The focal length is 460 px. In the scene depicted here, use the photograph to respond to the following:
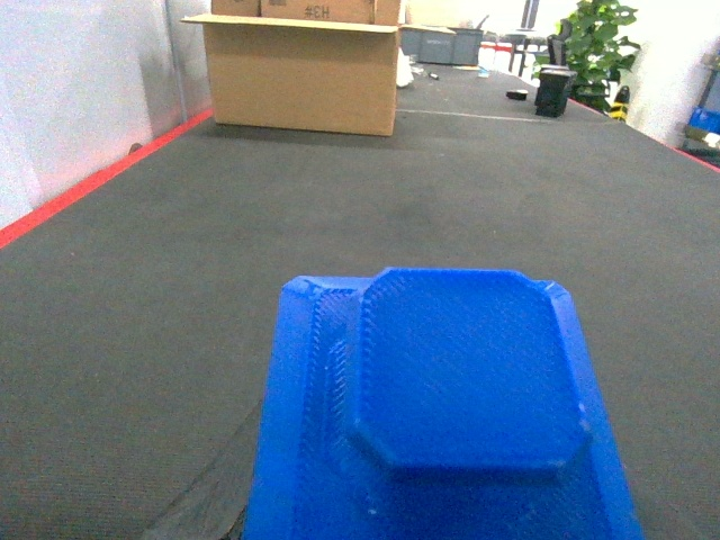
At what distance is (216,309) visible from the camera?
19.07 inches

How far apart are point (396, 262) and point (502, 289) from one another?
524 mm

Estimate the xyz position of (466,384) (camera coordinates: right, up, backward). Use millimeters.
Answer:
(14, -15, -65)

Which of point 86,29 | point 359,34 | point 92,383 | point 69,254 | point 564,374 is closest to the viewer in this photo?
point 564,374

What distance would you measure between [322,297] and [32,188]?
0.819m

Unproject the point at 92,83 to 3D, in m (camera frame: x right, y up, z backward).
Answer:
(-0.505, 0.359, -0.821)

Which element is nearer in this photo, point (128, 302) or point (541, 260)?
point (128, 302)

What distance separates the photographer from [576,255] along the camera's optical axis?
2.105 ft

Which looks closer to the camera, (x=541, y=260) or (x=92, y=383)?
(x=92, y=383)

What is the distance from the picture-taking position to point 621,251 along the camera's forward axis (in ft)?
2.183

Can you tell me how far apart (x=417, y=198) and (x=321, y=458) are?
0.761m

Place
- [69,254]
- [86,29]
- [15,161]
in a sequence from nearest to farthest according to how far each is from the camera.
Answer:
1. [69,254]
2. [15,161]
3. [86,29]

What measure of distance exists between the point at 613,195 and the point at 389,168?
0.444m

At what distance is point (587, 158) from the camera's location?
1107mm

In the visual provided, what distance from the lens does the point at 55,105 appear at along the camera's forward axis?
733mm

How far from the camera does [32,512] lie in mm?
292

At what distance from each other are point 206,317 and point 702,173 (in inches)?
44.73

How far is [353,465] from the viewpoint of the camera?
65mm

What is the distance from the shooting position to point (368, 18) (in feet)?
3.420

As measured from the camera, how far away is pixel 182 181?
817mm

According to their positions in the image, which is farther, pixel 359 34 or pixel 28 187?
pixel 359 34

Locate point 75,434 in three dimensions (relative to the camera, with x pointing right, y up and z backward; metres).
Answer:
(-0.222, -0.116, -0.340)

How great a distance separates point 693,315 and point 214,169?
2.652 ft
